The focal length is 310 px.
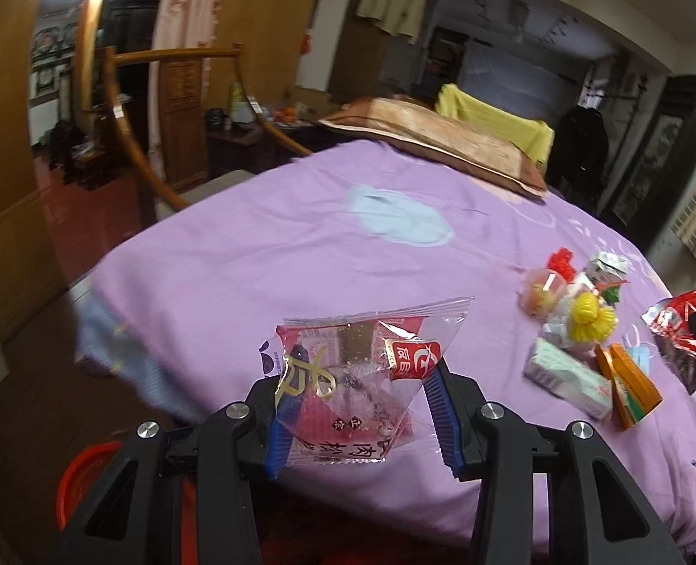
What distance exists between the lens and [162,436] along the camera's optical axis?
0.07m

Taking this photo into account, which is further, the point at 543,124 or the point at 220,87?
the point at 220,87

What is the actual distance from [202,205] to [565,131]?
2745 mm

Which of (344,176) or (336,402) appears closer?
(336,402)

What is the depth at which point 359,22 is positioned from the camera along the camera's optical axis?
1.81 metres

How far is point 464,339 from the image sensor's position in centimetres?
25.9

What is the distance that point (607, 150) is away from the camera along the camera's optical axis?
5.516ft

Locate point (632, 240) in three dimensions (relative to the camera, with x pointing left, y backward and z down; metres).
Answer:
(-1.739, -1.292, -0.243)

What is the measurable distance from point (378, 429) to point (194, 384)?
13.1 centimetres

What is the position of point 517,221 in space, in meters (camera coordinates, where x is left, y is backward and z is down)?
(-0.327, -0.528, -0.118)

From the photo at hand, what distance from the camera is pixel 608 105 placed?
2.00 metres

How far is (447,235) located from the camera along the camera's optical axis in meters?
0.40

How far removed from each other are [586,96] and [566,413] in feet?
15.57

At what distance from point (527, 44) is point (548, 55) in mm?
367

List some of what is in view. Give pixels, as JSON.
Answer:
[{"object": "clear red-printed wrapper", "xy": [361, 384]}]

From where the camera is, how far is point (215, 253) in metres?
0.26

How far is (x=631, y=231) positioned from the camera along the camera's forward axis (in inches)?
51.30

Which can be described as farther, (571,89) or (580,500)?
(571,89)
